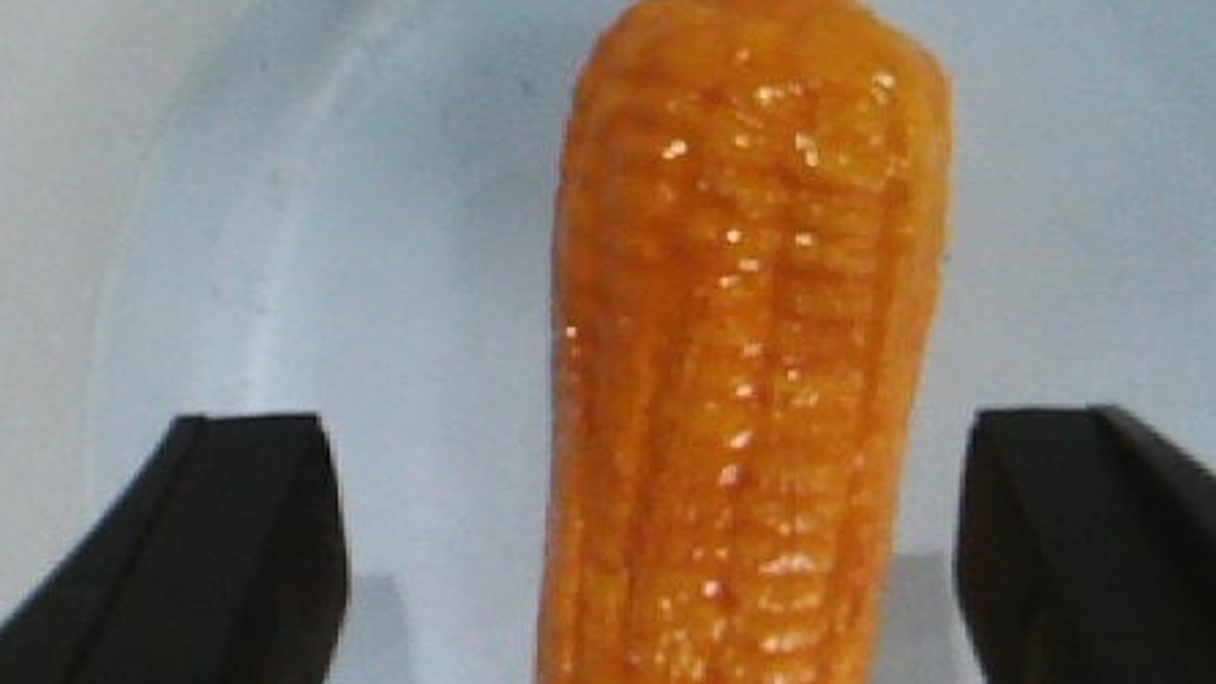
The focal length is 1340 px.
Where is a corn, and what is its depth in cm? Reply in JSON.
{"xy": [751, 434], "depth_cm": 12.9}
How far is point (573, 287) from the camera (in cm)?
13.5
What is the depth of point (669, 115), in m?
0.127
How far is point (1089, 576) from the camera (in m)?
0.091
